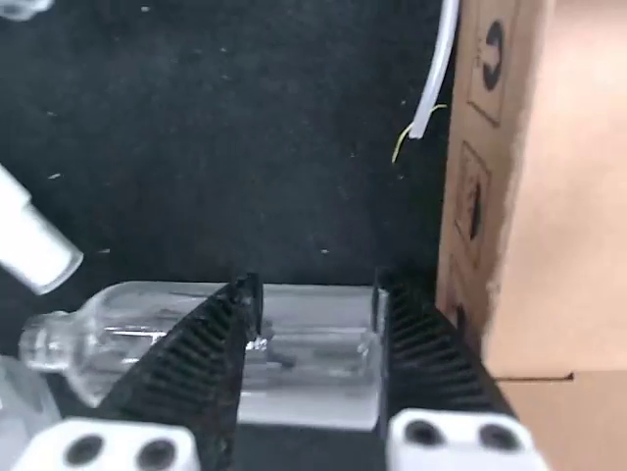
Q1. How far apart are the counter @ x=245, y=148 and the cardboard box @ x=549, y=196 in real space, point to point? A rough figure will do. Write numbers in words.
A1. Nine centimetres.

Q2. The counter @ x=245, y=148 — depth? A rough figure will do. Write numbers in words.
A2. Thirteen centimetres.

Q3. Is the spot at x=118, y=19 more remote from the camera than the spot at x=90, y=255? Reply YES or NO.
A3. NO.

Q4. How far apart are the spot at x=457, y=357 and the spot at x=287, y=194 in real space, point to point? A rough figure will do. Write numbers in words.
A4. Seven centimetres.

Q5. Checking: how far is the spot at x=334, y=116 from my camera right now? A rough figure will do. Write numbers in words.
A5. Thirteen centimetres.

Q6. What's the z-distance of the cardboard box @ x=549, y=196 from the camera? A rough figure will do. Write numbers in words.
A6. Fourteen centimetres.

